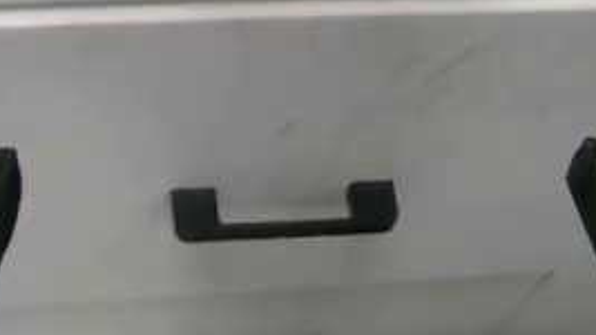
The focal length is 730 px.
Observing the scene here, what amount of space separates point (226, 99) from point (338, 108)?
0.155 feet

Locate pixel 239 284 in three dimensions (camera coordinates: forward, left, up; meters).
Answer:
(0.416, 0.034, -0.068)

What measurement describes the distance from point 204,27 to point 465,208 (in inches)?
7.28

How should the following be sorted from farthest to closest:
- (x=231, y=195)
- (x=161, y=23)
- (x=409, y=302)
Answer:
(x=409, y=302) > (x=231, y=195) > (x=161, y=23)

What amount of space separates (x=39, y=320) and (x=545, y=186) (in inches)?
11.37

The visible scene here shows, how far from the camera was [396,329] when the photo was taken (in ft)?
1.66

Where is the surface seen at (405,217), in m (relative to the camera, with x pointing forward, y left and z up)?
(0.381, -0.055, -0.026)

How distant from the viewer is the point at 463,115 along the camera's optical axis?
320 millimetres

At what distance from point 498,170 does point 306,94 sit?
117 millimetres

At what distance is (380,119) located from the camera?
314 mm

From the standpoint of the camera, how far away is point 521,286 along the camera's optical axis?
47.0 centimetres

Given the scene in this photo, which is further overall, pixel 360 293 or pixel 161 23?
pixel 360 293

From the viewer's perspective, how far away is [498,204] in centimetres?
38.4

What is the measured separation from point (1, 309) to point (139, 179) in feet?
0.47

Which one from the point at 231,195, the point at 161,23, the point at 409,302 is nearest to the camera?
the point at 161,23

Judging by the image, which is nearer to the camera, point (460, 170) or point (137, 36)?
point (137, 36)

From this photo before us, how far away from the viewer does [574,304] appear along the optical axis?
0.51m

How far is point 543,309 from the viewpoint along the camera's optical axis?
1.675 ft

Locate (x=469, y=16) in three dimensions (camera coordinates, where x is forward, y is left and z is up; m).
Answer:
(0.274, -0.062, 0.054)

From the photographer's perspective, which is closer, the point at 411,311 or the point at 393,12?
the point at 393,12

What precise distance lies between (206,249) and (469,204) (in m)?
0.14

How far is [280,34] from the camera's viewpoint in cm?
26.6

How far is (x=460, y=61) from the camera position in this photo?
29.2cm
